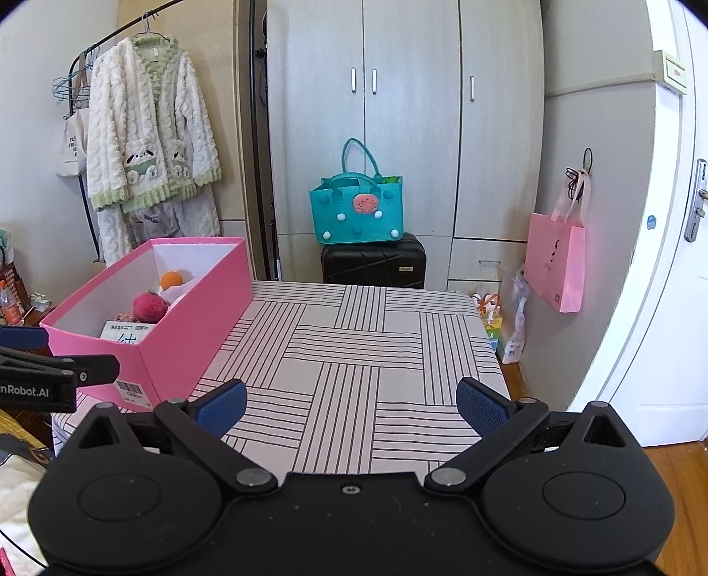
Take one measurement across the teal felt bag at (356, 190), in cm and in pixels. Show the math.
True span ≈ 29.4 cm
Endpoints: (309, 193), (402, 188)
Span in the image = √((402 - 309)² + (193 - 188)²) = 93 px
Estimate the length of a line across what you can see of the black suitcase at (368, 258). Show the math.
True span ≈ 34.6 cm
Endpoints: (321, 256), (425, 261)
Span in the image = √((425 - 321)² + (261 - 256)²) = 104 px
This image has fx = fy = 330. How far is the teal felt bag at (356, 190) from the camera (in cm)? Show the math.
Depth = focal length · true span / span in the image = 330 · 29.4 / 93 = 104.3 cm
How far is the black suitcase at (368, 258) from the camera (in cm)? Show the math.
Depth = focal length · true span / span in the image = 330 · 34.6 / 104 = 109.8 cm
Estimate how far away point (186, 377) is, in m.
0.344
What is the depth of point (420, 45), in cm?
86.6
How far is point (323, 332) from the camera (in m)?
0.467
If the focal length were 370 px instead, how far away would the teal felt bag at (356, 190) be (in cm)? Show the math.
Depth = focal length · true span / span in the image = 370 · 29.4 / 93 = 117.0 cm
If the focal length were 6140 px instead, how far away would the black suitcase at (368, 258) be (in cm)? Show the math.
Depth = focal length · true span / span in the image = 6140 · 34.6 / 104 = 2042.7 cm
